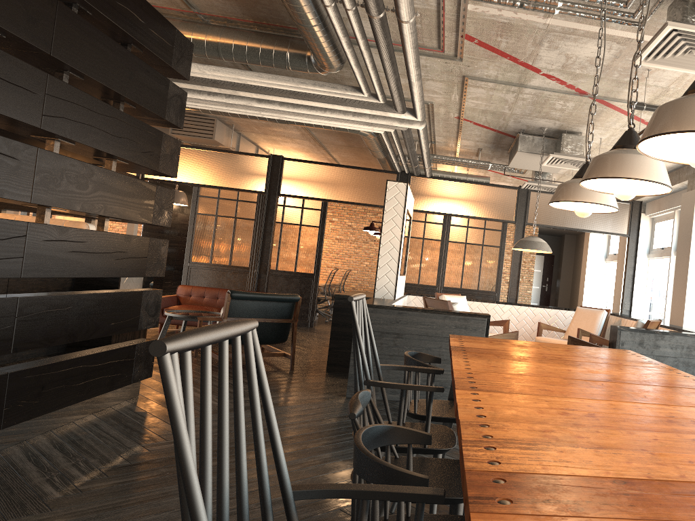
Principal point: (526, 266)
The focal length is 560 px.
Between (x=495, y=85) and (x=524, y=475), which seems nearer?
(x=524, y=475)

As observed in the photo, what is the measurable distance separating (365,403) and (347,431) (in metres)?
2.19

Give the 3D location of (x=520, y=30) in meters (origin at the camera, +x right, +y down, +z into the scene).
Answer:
(-0.06, -1.84, 4.40)

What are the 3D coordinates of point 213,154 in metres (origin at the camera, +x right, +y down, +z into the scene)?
(-4.84, -1.73, 8.72)

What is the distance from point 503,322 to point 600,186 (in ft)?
17.8

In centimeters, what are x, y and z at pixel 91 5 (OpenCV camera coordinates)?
(-246, -147, 319)

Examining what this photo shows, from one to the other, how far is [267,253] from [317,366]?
11.1 ft

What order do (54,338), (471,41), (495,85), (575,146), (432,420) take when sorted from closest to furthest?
(432,420) < (54,338) < (471,41) < (495,85) < (575,146)

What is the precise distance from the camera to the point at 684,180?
8287mm

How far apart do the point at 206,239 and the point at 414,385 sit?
910 cm

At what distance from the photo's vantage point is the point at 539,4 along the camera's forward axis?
138 inches

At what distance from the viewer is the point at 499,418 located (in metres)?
1.46

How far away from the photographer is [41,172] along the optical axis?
9.66ft

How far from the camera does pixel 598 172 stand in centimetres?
209

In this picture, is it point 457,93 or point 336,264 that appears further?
point 336,264

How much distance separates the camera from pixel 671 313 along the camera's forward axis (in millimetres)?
8101

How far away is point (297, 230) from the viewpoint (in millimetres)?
9887

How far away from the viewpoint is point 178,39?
4.17 m

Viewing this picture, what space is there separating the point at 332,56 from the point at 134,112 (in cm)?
145

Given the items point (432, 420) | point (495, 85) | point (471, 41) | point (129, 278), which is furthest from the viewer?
point (495, 85)

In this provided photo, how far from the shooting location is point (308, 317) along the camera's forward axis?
9877 mm

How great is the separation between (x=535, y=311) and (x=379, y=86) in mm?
4563

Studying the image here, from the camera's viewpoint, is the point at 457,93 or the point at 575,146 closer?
the point at 457,93
